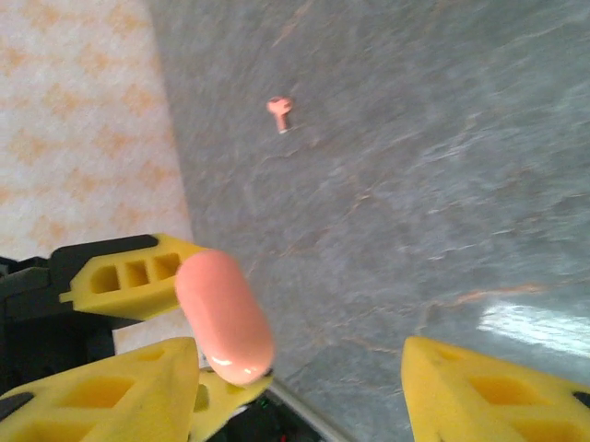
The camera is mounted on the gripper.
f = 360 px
### depth of point (146,146)
Roughly is fine.
Around 27 inches.

### From where this photo was taken, how far away is point (54,142)? Roughly is fine.
Around 24 inches.

### distance from camera to point (260,272)? Roughly is fine.
Around 18 inches.

### In this picture, how far from the camera is point (194,134)? Roughly is fine.
Around 22 inches.

### Where along the depth axis is point (195,201), counting from the camera? Roughly is fine.
Around 24 inches.

### From this vantage point, how far off is point (444,261)? Roughly is fine.
Around 9 inches.

### Depth of point (260,56) from the viewer? Roughly is fine.
Around 14 inches.

